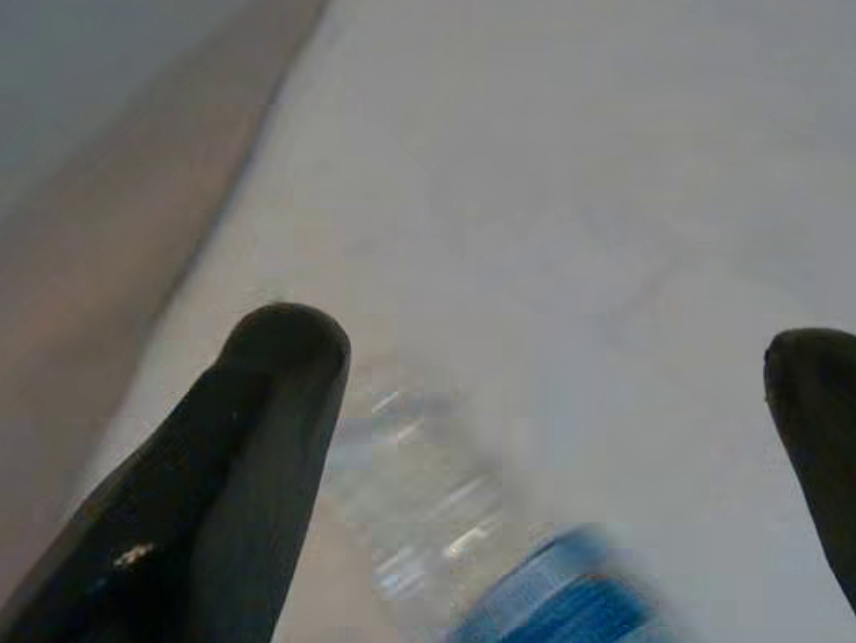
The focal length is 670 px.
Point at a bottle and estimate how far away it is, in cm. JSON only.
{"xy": [499, 593], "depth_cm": 19.5}
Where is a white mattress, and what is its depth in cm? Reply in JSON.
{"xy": [558, 173], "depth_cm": 47.7}
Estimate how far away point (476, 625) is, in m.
0.196
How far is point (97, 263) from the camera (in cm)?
27.9
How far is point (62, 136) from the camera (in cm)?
26.7
